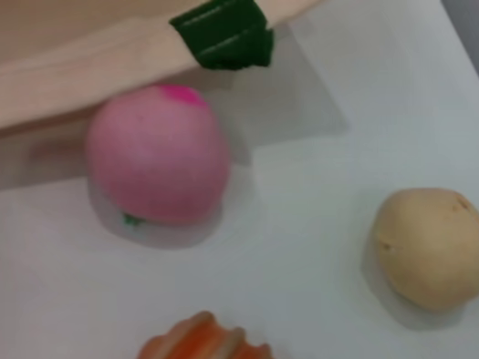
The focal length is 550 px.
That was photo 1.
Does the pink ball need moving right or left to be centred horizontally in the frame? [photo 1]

right

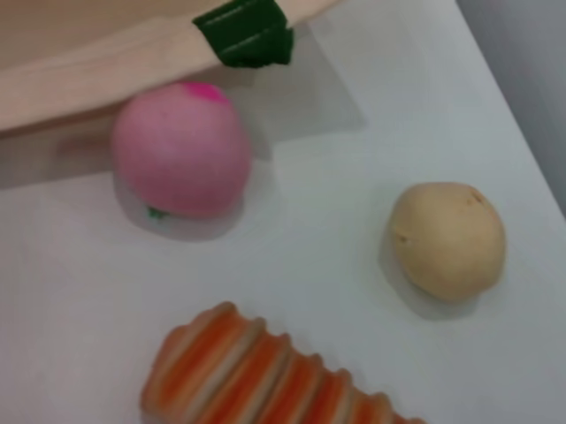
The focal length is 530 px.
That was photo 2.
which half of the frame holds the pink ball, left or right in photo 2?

left

